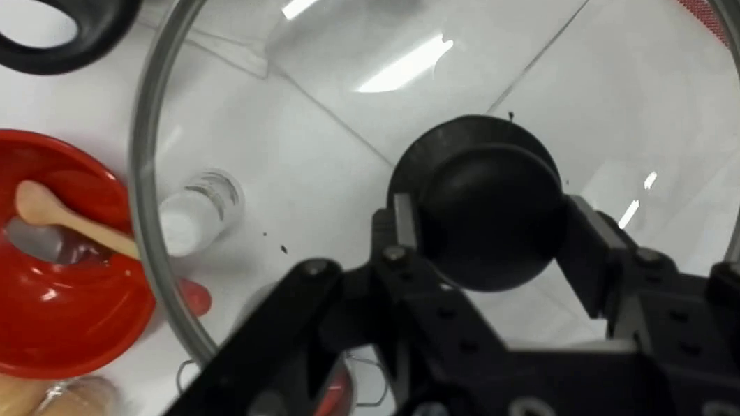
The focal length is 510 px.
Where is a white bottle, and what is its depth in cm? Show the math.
Position in the image: (195, 211)
Opposite edges: (180, 188), (217, 237)
Size in the image = sqrt((217 - 180)^2 + (237 - 188)^2) = 61 px
True size ≈ 3.6 cm
Depth = focal length * true size / size in the image = 510 * 3.6 / 61 = 30.1 cm
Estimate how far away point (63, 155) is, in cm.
32.8
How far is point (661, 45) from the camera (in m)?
0.333
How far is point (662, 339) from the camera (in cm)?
9.1
